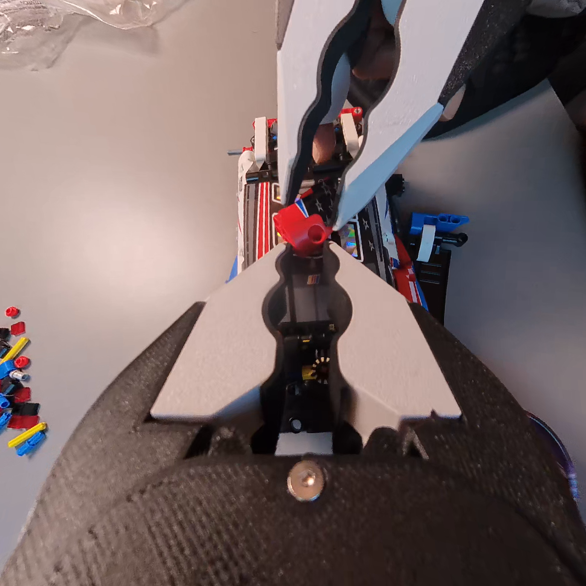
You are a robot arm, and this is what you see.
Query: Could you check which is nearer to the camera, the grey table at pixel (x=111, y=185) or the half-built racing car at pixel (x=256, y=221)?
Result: The half-built racing car is closer to the camera.
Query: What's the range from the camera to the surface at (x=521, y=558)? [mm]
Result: 43 millimetres, roughly.
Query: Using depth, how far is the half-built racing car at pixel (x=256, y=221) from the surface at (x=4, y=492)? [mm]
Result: 238 millimetres or so.
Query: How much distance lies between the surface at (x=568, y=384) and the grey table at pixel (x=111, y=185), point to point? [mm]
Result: About 376 millimetres apart.
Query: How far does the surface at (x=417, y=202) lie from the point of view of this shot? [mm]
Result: 228 millimetres, roughly.
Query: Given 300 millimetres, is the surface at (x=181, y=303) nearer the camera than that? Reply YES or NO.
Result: YES.
